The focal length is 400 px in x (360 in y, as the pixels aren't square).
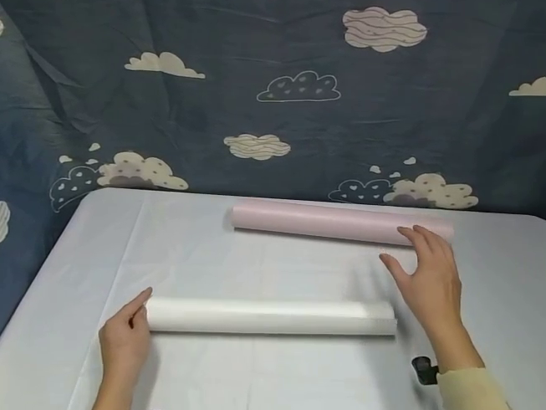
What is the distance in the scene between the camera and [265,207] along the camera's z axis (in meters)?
0.807

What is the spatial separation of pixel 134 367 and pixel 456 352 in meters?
0.418

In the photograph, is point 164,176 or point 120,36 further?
point 164,176

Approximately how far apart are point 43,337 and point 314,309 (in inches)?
17.24

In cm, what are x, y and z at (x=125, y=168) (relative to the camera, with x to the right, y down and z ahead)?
(-31.2, -8.6, 87.1)

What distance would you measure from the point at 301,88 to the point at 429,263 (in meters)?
0.359

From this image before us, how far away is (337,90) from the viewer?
25.71 inches

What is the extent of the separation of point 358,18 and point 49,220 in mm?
691

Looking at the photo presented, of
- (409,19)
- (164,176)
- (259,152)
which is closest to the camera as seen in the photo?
(409,19)

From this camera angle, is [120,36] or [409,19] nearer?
[409,19]

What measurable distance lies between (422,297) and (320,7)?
1.495 feet

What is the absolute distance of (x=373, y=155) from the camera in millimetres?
764

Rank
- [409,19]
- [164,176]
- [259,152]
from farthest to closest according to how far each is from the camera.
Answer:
[164,176]
[259,152]
[409,19]

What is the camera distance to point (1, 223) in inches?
25.93

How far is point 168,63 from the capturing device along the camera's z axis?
64.2 cm

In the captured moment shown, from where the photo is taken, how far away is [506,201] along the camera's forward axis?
822 millimetres

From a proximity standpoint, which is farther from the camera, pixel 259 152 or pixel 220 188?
pixel 220 188

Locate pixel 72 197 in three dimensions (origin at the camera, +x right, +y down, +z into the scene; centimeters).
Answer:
(-42.7, -1.9, 88.3)

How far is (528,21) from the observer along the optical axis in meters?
0.516

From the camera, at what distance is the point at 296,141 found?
75.7 cm

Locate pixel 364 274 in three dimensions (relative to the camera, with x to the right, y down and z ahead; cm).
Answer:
(16.5, 13.8, 72.8)

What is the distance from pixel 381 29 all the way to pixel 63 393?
2.446 feet

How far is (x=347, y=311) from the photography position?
0.653 meters
